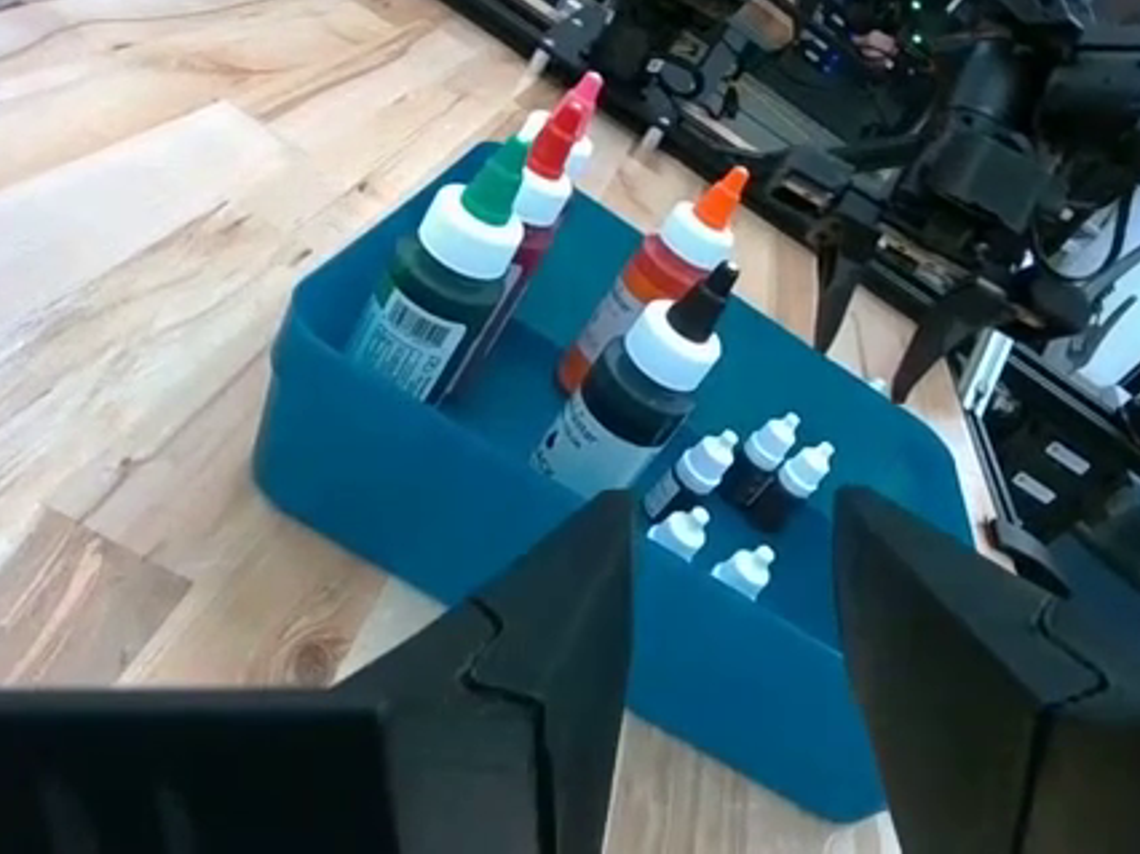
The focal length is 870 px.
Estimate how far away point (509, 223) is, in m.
0.260
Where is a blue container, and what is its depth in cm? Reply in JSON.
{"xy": [397, 475], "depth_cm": 24.9}
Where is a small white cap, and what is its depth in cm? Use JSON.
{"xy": [699, 242], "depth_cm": 35.1}
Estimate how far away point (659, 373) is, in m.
0.271
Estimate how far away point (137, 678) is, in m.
0.206
